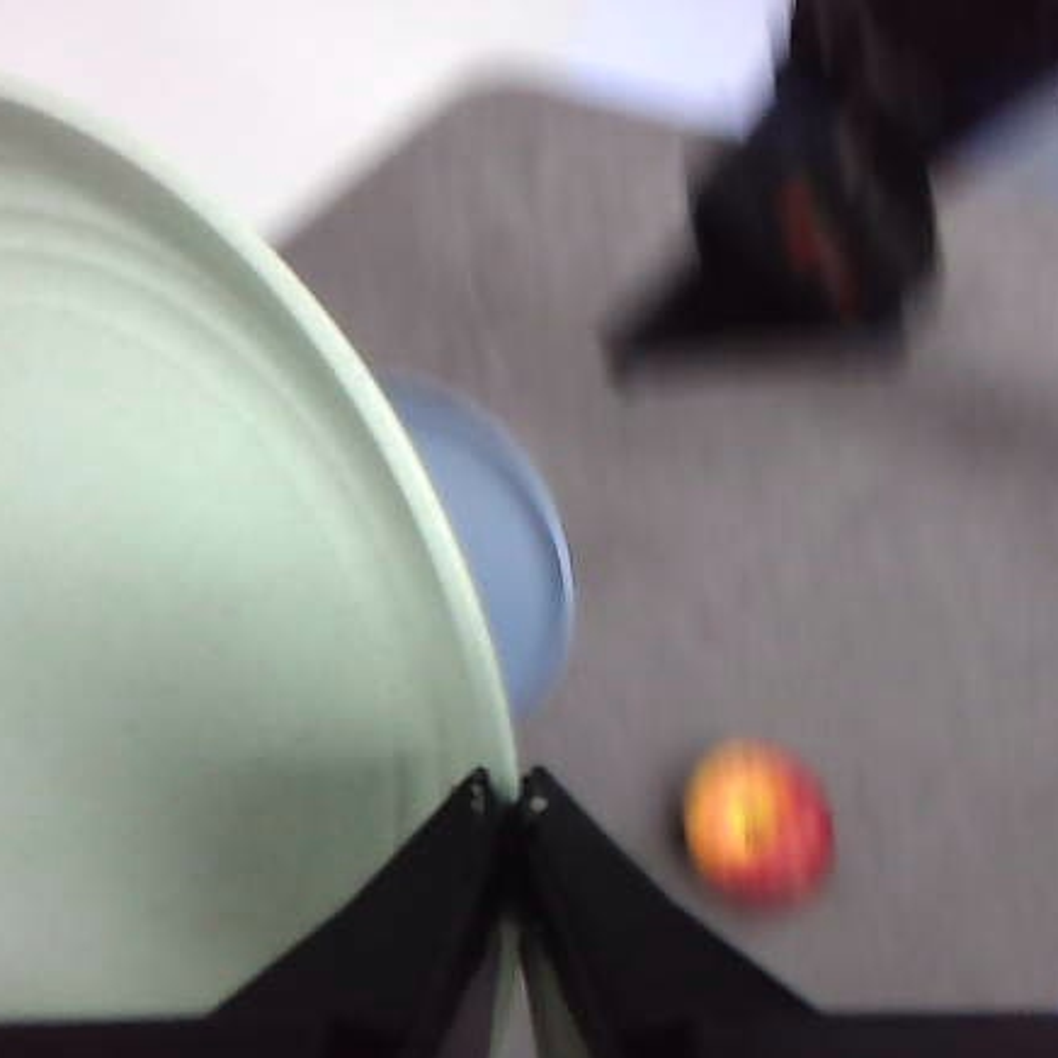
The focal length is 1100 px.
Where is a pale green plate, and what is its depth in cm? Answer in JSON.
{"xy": [32, 658], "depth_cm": 16.7}
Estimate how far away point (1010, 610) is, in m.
0.629
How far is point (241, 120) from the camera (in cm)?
86.5
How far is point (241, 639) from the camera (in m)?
0.155
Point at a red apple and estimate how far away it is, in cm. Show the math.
Location: (758, 823)
Opposite edges: (683, 825), (833, 825)
Size in the image = 833 - 683 = 150 px
Actual size ≈ 7.2 cm
Distance from the camera = focal length × actual size / size in the image = 1100 × 7.2 / 150 = 52.8 cm
